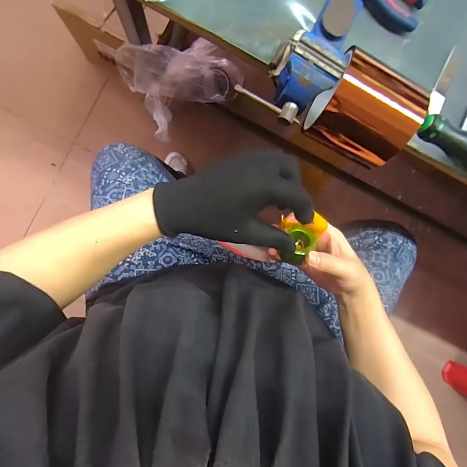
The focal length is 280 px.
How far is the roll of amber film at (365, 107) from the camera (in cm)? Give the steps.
Endpoints: (320, 94), (404, 147)
Actual span ≈ 10.3 cm
Apparent span = √((404 - 320)² + (147 - 94)²) = 99 px
Distance = focal length · actual span / apparent span = 280 · 10.3 / 99 = 29.1 cm
